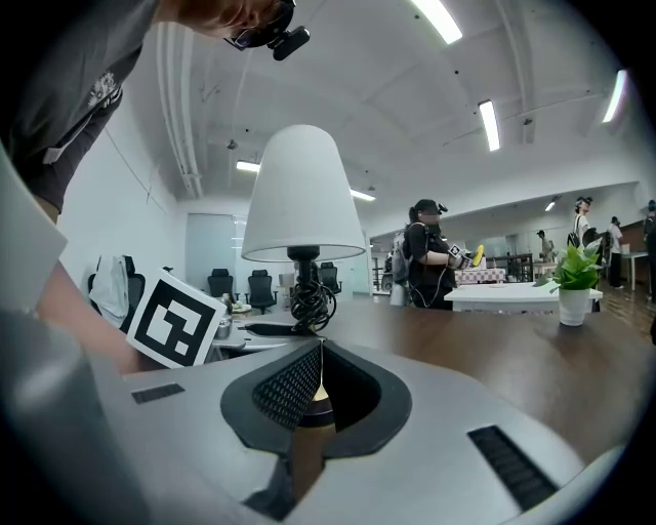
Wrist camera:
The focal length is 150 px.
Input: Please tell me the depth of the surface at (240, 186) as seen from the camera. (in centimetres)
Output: 317.9 centimetres
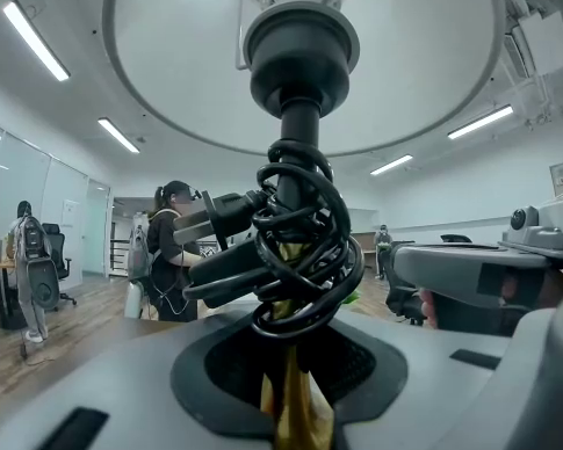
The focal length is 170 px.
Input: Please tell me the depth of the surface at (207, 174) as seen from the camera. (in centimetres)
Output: 420.2 centimetres
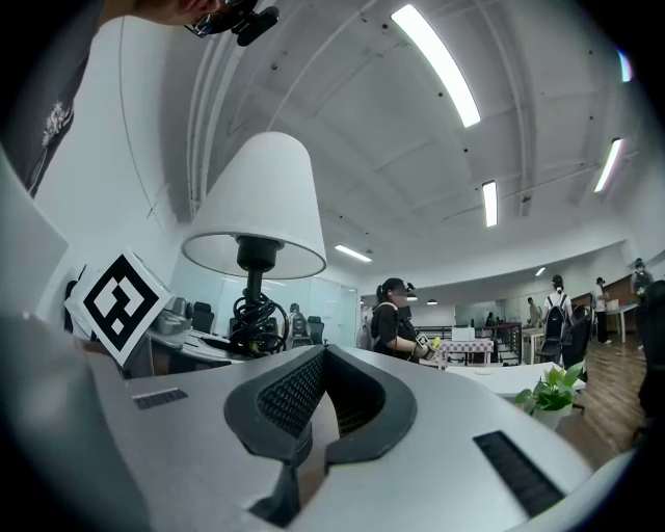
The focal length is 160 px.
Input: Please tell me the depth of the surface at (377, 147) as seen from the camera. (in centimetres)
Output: 209.4 centimetres
